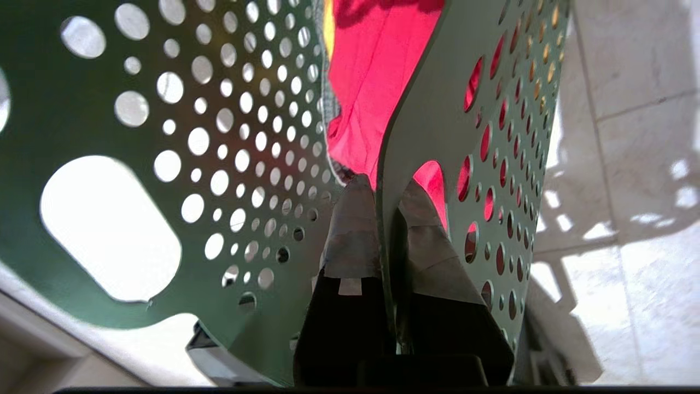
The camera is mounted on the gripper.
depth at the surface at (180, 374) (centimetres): 127
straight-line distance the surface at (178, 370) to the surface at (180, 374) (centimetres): 2
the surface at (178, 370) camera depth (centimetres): 127
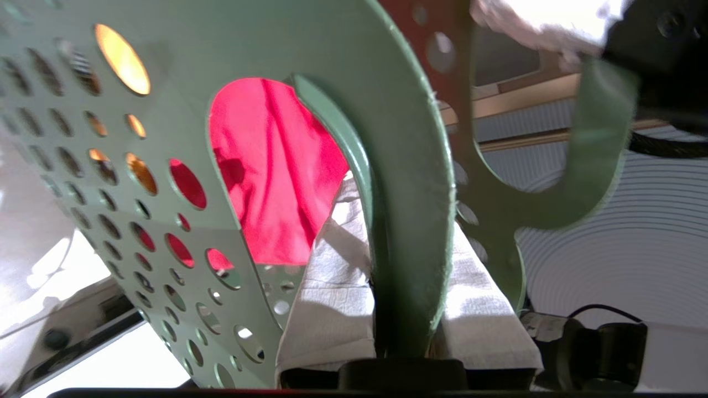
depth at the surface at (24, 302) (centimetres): 55
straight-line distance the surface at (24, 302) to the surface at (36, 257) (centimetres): 7
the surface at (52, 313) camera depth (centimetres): 58
